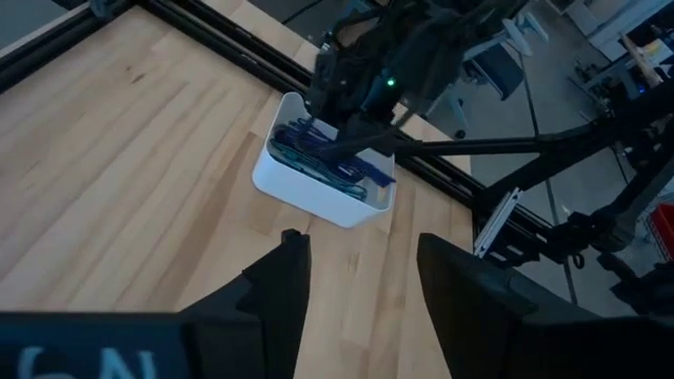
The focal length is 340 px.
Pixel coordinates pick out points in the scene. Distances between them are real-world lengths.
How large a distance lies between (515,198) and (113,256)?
66.3cm

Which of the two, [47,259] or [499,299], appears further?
[47,259]

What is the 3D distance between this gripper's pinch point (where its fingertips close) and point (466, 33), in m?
0.29

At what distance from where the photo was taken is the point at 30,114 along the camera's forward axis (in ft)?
1.25

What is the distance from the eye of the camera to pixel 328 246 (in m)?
0.50

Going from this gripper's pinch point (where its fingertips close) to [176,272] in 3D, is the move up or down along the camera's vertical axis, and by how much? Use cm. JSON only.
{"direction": "down", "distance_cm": 6.9}

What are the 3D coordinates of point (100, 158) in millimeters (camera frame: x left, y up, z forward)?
(281, 41, 396)

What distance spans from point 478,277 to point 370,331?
0.43m

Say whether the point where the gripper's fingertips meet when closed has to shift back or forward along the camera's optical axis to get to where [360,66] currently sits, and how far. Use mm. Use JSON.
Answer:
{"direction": "forward", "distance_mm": 275}

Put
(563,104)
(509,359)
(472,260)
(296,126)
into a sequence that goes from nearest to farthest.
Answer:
(509,359) → (472,260) → (296,126) → (563,104)

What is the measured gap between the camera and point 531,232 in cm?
78.1

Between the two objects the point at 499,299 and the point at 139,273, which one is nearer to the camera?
the point at 499,299

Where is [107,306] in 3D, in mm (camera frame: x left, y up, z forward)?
(229, -112, 333)

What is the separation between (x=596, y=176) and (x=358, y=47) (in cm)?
457.4

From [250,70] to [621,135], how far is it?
0.61m

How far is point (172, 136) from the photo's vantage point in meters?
0.46

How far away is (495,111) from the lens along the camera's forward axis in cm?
323.2

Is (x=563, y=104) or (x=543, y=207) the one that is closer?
(x=543, y=207)

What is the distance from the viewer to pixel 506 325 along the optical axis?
6.2cm

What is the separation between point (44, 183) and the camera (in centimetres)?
35.6

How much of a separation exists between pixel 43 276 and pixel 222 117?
0.964 ft

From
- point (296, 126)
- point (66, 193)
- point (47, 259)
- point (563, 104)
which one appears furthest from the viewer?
point (563, 104)

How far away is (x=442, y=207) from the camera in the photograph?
682mm

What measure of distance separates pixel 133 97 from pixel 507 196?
0.66 meters

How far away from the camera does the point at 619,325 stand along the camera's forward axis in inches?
1.65

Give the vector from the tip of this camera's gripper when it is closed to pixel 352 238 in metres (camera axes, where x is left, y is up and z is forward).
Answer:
(-0.009, -0.051, 0.420)

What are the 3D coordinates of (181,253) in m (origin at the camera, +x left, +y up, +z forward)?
(0.182, -0.069, 0.392)
